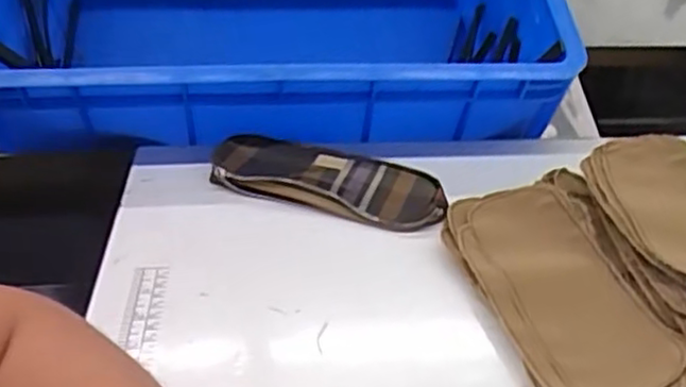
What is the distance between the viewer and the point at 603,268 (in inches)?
18.28

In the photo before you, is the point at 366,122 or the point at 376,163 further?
the point at 366,122

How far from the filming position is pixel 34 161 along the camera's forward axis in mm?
616

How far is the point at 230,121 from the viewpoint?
0.63 metres

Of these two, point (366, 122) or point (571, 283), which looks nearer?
point (571, 283)

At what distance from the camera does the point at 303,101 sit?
0.61 m

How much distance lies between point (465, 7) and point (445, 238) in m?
0.46

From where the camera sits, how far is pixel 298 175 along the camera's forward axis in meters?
0.56

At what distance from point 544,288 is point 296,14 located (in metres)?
0.54

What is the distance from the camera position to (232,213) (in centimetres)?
54.3

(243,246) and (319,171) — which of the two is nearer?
(243,246)

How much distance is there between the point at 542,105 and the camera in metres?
0.64

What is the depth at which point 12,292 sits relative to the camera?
0.34 m

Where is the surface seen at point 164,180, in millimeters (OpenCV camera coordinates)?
(-145, -11, 578)

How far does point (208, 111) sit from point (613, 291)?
0.35 metres

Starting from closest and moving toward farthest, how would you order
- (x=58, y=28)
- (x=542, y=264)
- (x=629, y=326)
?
(x=629, y=326), (x=542, y=264), (x=58, y=28)

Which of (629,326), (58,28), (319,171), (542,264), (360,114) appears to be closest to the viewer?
(629,326)

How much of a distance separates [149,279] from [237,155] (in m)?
0.15

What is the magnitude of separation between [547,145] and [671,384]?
0.31 meters

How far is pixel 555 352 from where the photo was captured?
1.362ft

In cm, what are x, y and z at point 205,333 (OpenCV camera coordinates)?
(-8.4, 8.5, 43.9)

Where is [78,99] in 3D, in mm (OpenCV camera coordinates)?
(-216, -77, 579)

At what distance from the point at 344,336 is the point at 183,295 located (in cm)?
11.1
